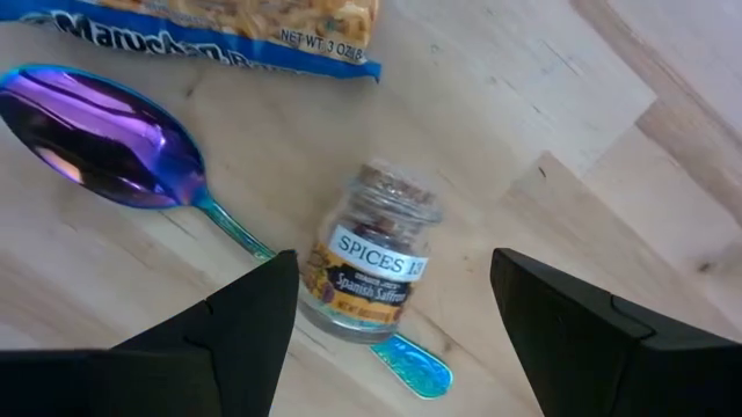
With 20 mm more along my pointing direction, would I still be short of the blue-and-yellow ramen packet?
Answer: Yep
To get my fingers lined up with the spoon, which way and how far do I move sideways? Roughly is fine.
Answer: 102 mm left
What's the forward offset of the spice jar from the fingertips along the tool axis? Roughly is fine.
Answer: 14 mm
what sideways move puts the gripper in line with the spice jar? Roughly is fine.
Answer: 12 mm left
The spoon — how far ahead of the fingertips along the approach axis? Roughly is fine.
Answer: 29 mm
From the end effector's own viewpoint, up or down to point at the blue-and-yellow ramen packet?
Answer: Up
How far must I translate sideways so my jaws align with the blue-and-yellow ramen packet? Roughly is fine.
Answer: 35 mm left
